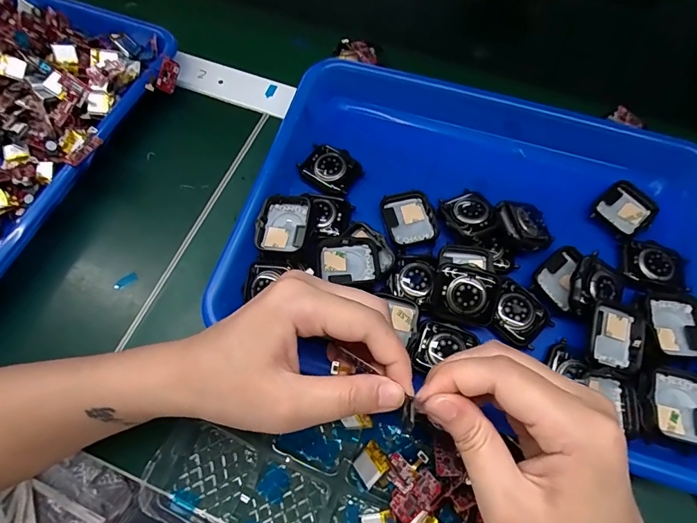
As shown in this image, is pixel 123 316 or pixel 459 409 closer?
pixel 459 409

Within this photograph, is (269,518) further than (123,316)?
No

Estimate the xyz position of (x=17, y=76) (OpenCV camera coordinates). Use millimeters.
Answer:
(-282, -158, 340)

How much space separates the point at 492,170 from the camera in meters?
0.32

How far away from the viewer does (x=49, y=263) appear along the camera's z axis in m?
0.32

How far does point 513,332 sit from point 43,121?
15.40 inches

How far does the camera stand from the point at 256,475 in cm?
24.5

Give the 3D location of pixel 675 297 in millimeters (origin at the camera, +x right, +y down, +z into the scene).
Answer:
(212, 23, 258)

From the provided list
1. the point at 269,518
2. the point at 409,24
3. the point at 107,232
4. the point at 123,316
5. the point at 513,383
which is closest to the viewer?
the point at 513,383

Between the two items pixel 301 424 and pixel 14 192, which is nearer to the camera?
pixel 301 424

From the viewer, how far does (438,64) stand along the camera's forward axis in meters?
1.04

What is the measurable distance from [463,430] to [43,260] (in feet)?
1.09

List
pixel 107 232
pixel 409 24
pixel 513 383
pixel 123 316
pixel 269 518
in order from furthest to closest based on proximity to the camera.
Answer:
pixel 409 24
pixel 107 232
pixel 123 316
pixel 269 518
pixel 513 383

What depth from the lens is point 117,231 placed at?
32.3cm

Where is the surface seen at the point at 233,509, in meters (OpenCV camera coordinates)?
(-0.069, 0.149, 0.239)

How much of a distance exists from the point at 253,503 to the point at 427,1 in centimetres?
108.1

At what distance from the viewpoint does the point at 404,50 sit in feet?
3.35

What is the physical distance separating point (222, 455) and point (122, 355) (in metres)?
0.09

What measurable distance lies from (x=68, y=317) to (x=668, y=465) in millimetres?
413

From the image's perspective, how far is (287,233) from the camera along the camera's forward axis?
275 mm

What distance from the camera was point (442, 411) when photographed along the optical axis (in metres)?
0.18

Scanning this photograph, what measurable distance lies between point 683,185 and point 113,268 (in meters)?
0.44

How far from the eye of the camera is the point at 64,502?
690 millimetres
